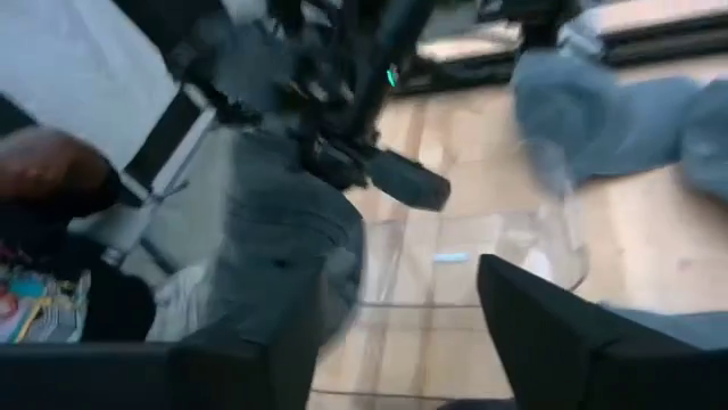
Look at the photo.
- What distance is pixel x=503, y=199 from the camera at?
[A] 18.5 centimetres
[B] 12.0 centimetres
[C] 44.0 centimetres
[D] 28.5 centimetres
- [C]
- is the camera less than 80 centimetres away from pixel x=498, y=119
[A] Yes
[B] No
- [A]
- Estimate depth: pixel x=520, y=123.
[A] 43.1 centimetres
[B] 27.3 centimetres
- [A]
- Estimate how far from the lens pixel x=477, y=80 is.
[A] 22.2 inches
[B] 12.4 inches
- [A]
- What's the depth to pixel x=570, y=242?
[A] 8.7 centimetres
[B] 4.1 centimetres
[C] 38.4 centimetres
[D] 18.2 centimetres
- [C]
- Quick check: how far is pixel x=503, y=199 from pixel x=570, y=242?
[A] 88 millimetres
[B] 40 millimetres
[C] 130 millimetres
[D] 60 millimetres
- [A]
